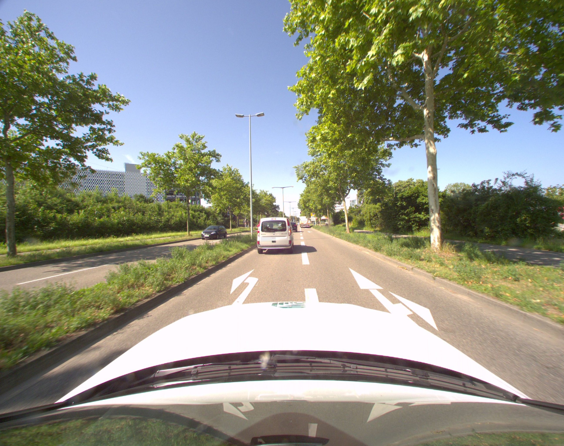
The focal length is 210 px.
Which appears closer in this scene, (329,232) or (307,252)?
(307,252)

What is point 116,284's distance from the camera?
14.1 feet

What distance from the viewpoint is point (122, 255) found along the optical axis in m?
11.2

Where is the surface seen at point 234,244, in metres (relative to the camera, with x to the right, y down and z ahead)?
(-2.62, 1.15, 10.73)

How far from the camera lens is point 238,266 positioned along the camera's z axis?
7.50 m

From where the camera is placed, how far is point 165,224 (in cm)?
3748

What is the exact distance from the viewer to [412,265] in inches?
245

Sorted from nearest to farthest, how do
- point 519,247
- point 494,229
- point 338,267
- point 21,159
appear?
1. point 338,267
2. point 21,159
3. point 519,247
4. point 494,229

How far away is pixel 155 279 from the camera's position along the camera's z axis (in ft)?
14.7

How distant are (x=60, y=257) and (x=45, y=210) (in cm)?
1890

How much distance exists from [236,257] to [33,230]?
22637 millimetres

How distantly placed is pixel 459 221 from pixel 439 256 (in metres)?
12.4

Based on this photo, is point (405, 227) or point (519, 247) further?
point (405, 227)

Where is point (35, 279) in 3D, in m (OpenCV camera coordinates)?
(-7.57, 1.70, 6.37)

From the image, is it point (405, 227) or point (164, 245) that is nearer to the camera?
point (164, 245)

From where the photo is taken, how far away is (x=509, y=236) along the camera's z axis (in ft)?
38.9

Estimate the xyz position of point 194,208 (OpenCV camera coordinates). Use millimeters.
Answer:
(-25845, -3549, 59650)

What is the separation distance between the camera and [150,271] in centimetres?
496

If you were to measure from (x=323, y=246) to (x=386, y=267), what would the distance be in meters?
6.16

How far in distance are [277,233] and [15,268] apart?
10137 millimetres

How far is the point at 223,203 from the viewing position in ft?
122

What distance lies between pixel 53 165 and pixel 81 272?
28.3 feet

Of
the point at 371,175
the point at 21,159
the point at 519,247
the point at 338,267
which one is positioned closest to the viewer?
the point at 338,267
